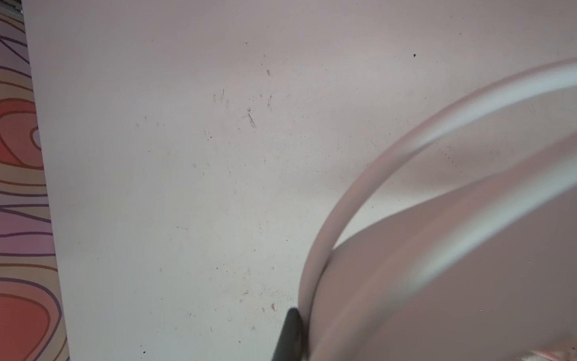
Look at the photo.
What's the camera depth reading for the spot at 94,265?
1. 14.7 inches
2. 30.4 inches
Answer:
1.
What's the distance to the spot at 179,248 from the camera position?
1. 7.0 inches
2. 13.2 inches
Answer:
2.
I want to know how far the spot at 297,109 is from the camera.
1. 11.4 inches
2. 6.2 inches
Answer:
1.
Is the spot at 193,92 nearer to the camera than the spot at 41,181, or the other way round?
1. the spot at 41,181
2. the spot at 193,92
Answer:
2.
